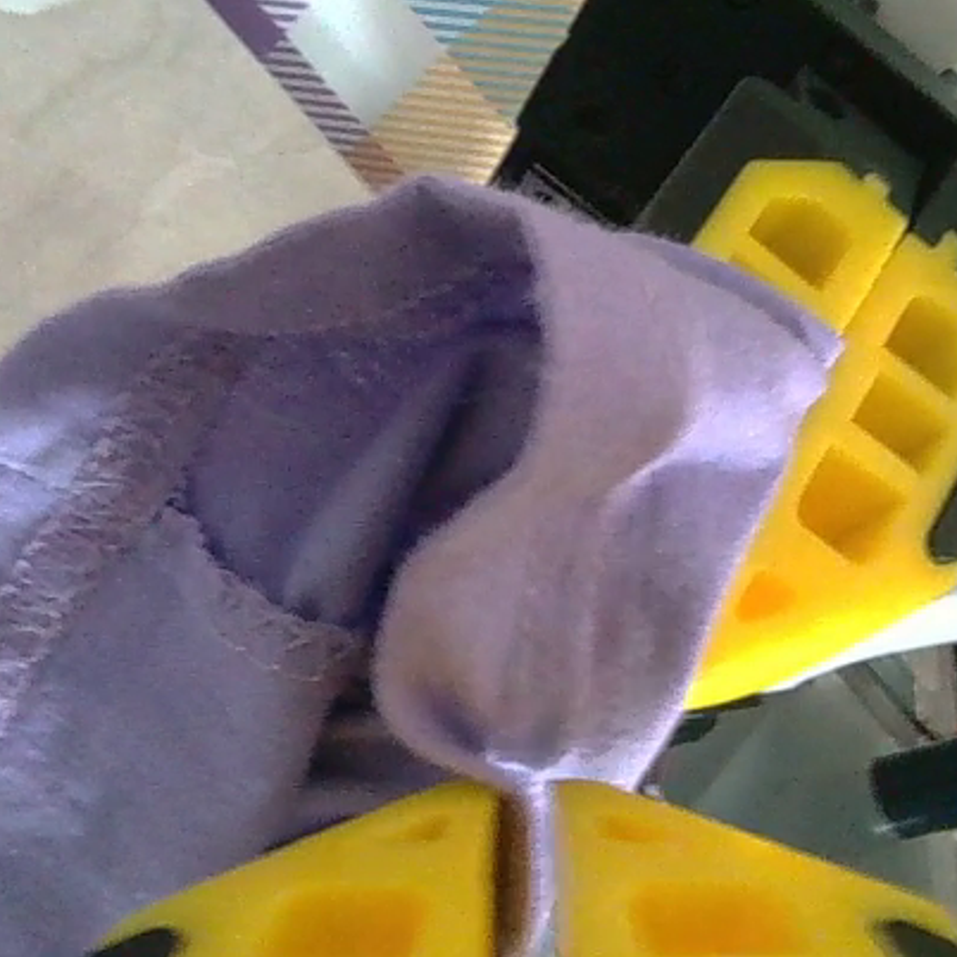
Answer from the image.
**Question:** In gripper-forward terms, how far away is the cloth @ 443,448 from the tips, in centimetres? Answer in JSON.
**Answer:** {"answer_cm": 1.9}

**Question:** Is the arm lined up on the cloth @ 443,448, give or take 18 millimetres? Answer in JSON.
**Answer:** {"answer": false}

